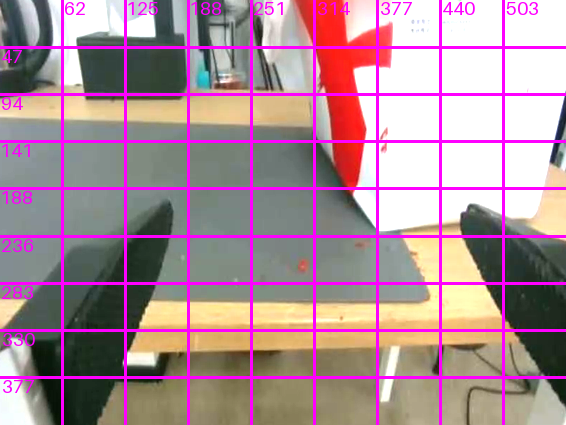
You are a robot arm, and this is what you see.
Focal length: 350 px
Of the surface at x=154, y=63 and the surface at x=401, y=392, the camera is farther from the surface at x=401, y=392.
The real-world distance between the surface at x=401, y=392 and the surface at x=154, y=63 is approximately 1.14 m.
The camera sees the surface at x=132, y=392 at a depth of 1.20 m.
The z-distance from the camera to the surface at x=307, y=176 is 0.43 m.
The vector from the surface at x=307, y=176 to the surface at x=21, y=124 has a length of 0.47 m.
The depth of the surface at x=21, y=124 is 0.55 m.
